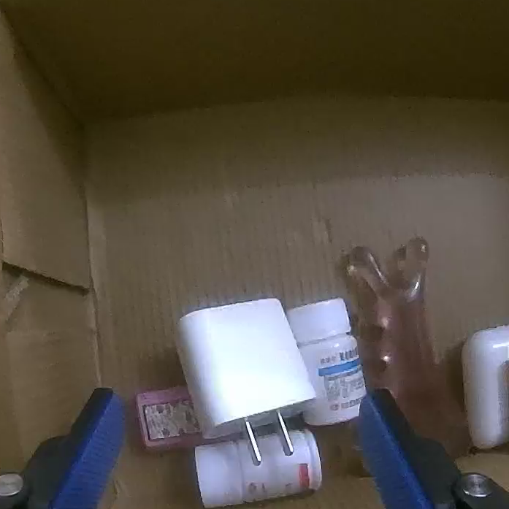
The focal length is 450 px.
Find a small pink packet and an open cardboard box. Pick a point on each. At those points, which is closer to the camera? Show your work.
Small pink packet: pixel (166, 419), depth ≈ 16.8 cm
Open cardboard box: pixel (13, 189), depth ≈ 11.9 cm
Depths: 11.9 < 16.8
Closer to the camera: open cardboard box
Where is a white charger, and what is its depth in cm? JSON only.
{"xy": [243, 368], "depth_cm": 14.9}
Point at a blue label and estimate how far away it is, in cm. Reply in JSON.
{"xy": [331, 364], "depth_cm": 16.3}
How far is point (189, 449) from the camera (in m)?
0.176
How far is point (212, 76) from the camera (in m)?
0.171
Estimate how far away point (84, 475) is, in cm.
8.2
